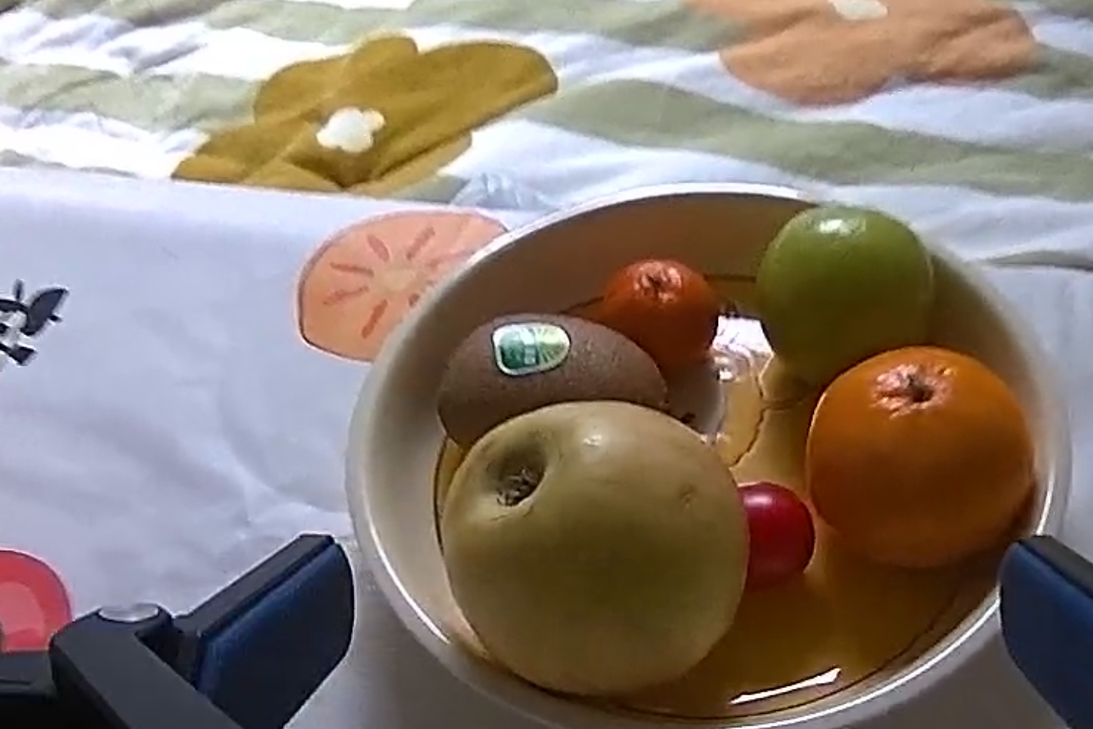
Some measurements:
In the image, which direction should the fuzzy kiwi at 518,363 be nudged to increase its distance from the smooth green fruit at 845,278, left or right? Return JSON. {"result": "left"}
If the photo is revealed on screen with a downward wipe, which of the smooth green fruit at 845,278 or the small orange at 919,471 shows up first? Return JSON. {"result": "the smooth green fruit"}
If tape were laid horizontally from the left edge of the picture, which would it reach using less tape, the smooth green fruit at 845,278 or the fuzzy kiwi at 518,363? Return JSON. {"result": "the fuzzy kiwi"}
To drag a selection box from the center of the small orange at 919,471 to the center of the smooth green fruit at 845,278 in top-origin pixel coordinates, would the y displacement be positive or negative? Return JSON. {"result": "negative"}
